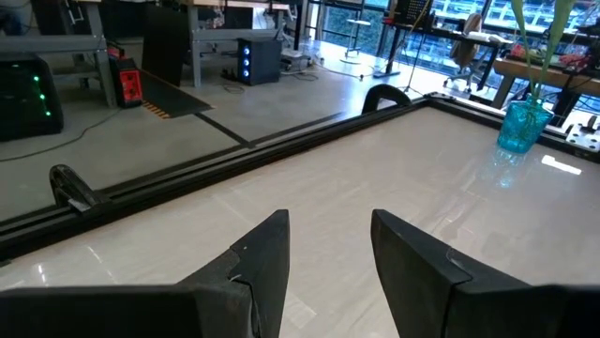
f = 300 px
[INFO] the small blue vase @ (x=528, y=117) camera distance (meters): 0.520
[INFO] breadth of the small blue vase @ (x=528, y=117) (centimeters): 6.8
